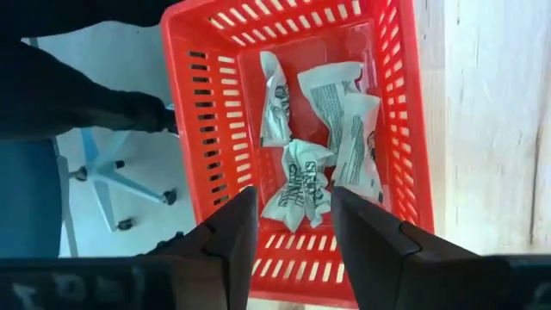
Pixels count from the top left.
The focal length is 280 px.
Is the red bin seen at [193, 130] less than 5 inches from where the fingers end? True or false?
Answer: true
